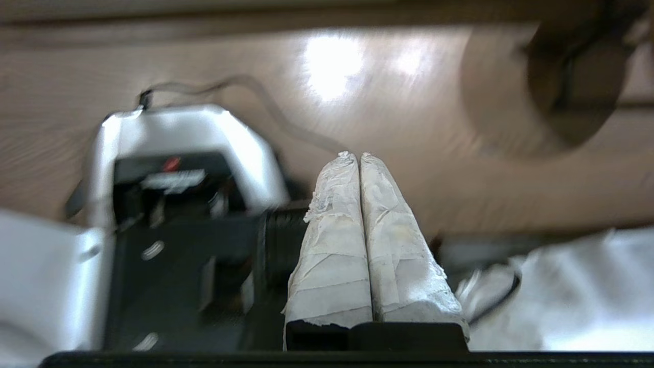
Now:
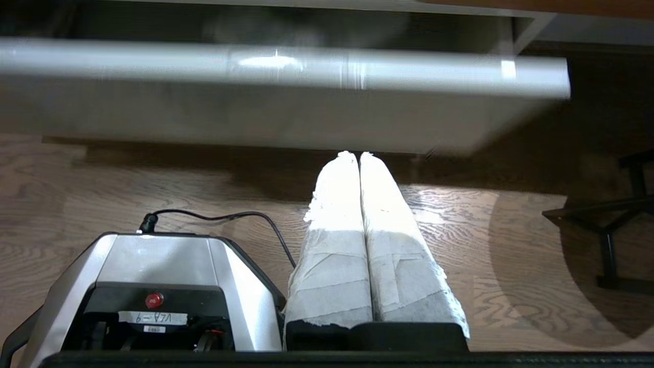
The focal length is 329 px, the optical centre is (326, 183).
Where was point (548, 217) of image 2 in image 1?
[518, 47]
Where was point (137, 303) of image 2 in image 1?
[160, 168]
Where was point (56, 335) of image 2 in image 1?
[105, 198]
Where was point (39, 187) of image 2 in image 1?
[20, 78]
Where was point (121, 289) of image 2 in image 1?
[142, 159]
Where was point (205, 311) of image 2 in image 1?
[215, 167]
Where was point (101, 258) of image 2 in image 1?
[115, 137]
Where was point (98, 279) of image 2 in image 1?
[118, 154]
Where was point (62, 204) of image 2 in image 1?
[51, 93]
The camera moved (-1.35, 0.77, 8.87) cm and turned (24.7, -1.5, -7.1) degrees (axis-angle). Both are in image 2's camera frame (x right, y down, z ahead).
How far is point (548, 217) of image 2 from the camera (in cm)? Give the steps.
Same point in image 1: (518, 47)
Lens distortion: small
With the camera's turn undone = (518, 47) rotated by (-24.7, 1.5, 7.1) degrees = (523, 218)
Parallax in x = 523 - 548 = -25 px
Pixels from centre = 523 - 326 = 197 px
Depth = (focal length * move right - pixels from centre * move ahead) / parallax = (329 * (-1.35) - 197 * 8.87) / (-25) = (-444.15 - 1747.39) / (-25) = -2191.54 / (-25) = 87.7 cm
